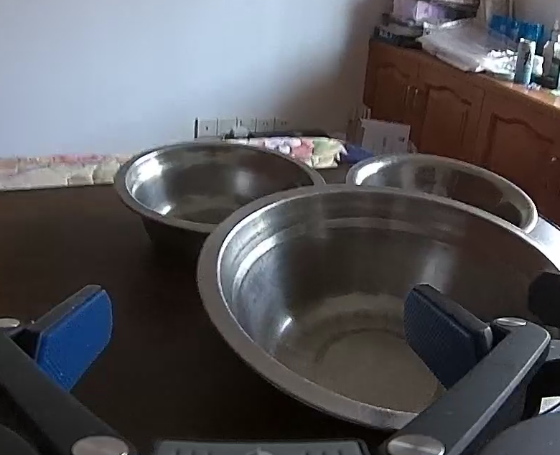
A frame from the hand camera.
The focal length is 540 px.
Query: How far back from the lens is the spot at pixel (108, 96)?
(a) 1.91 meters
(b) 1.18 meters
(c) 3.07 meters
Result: a
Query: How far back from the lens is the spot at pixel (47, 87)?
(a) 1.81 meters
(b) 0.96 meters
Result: a
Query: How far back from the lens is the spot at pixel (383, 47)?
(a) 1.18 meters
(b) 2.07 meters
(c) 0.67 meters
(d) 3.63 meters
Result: b
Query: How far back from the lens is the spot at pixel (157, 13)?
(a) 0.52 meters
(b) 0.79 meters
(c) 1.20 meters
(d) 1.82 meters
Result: d
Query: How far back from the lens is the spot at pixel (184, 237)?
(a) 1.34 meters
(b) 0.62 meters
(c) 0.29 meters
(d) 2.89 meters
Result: c
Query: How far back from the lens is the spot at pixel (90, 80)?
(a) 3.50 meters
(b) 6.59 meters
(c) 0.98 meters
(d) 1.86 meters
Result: d
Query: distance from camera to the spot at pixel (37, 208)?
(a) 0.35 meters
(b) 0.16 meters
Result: a
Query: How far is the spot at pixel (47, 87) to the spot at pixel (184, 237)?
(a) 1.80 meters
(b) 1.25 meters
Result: a
